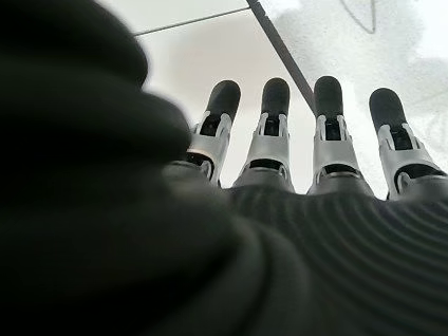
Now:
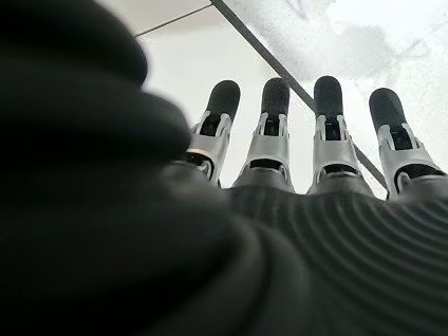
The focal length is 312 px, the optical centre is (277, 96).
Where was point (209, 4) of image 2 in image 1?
[246, 7]
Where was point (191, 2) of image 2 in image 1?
[228, 3]
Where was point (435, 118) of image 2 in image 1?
out of view
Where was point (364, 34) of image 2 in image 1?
[396, 67]
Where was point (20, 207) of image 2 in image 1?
on the gripper
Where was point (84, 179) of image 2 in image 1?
on the gripper
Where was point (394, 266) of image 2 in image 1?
on the gripper
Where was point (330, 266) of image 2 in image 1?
on the gripper
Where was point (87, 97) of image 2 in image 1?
on the gripper
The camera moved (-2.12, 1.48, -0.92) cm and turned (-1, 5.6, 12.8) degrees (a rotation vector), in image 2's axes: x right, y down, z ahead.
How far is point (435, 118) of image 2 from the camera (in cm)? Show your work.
Same point in image 1: out of view, so can't triangulate
Depth by eye ≈ 60.8 cm
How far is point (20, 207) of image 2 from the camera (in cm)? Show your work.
Same point in image 1: it moves with the camera, so can't triangulate
Depth by eye ≈ 4.5 cm
